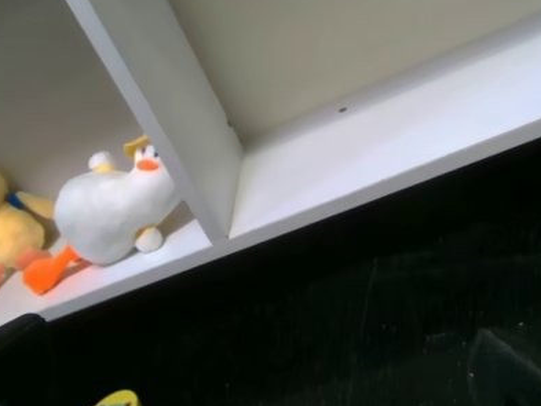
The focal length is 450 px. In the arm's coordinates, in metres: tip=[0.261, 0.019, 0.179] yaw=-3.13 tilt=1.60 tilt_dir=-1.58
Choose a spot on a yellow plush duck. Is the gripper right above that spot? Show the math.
Yellow plush duck: at (3, 231)
Spot straight below the gripper: below the picture
Offset right in the picture ≈ -0.310 m
Offset up in the picture ≈ 0.298 m
Picture right, in the arm's axes = (cos(yaw), sin(yaw)) = (cos(-3.13), sin(-3.13)) = (-1.000, -0.012)
Picture up, in the arm's axes = (-sin(yaw), cos(yaw)) = (0.012, -1.000)
Move = offset right × picture right + offset up × picture up = -0.310 × (-1.000, -0.012) + 0.298 × (0.012, -1.000) = (0.314, -0.294) m
Target = tip + move = (0.261, 0.019) + (0.314, -0.294) = (0.575, -0.275) m
Distance to move = √(0.314² + (-0.294)²) = 0.430 m
Lined up (within 0.02 m)? 0.430 ≥ 0.02, so no
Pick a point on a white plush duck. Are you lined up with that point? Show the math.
White plush duck: at (113, 204)
Spot straight below the gripper: below the picture
Offset right in the picture ≈ -0.150 m
Offset up in the picture ≈ 0.227 m
Picture right, in the arm's axes = (cos(yaw), sin(yaw)) = (cos(-3.13), sin(-3.13)) = (-1.000, -0.012)
Picture up, in the arm's axes = (-sin(yaw), cos(yaw)) = (0.012, -1.000)
Move = offset right × picture right + offset up × picture up = -0.150 × (-1.000, -0.012) + 0.227 × (0.012, -1.000) = (0.153, -0.225) m
Target = tip + move = (0.261, 0.019) + (0.153, -0.225) = (0.414, -0.206) m
Distance to move = √(0.153² + (-0.225)²) = 0.272 m
Lined up (within 0.02 m)? 0.272 ≥ 0.02, so no
